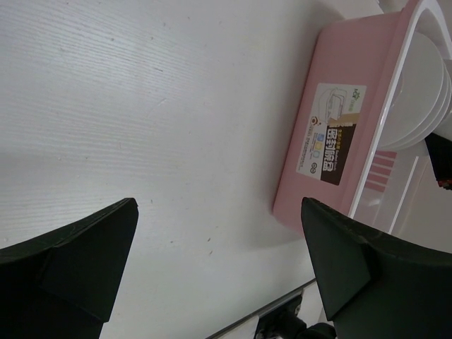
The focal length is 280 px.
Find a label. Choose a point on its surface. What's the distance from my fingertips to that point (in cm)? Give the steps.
Where the fingertips would meet: pixel (217, 203), depth ~ 14.9 cm
Label: pixel (337, 102), depth ~ 41.6 cm
Ahead = object depth - fingertip depth = 41.6 - 14.9 = 26.7 cm
Right of the fingertips ~ 17.2 cm
Down from the fingertips ~ -12.3 cm
Straight-line distance = sqrt(ahead**2 + right**2 + down**2) = sqrt(26.7**2 + 17.2**2 + (-12.3)**2) = 34.1 cm
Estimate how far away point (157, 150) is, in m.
0.308
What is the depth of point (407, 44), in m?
0.347
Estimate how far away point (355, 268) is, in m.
0.088
